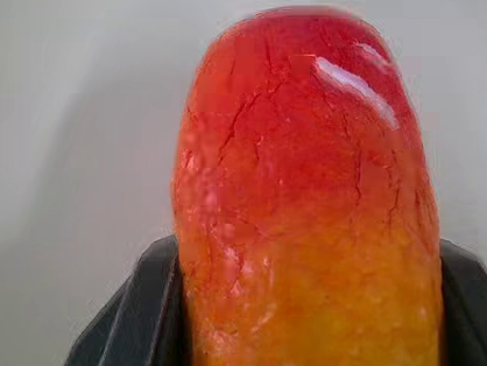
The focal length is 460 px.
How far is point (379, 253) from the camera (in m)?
0.061
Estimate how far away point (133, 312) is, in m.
0.063
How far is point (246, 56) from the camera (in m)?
0.074
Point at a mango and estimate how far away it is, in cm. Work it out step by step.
Pixel: (304, 203)
Opposite edges: (180, 259), (439, 252)
Apparent span = √((439 - 180)² + (259 - 252)²) = 259 px
Actual span ≈ 3.8 cm
Distance = focal length × actual span / apparent span = 460 × 3.8 / 259 = 6.7 cm
